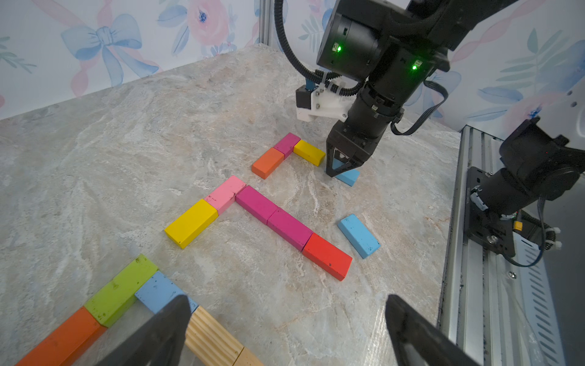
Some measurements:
Prompt: I want to know how far the red block located at (328,256) is from the camera. (in mm) No need to be exact.
Response: The red block located at (328,256) sits 265 millimetres from the camera.

Prompt: I want to know how far the spare blue block located at (358,235) is from the camera. (in mm) No need to be exact.
Response: The spare blue block located at (358,235) sits 293 millimetres from the camera.

Prompt: I want to know how far point (153,205) is from the camera. (in mm) No need to be exact.
Response: Point (153,205) sits 290 millimetres from the camera.

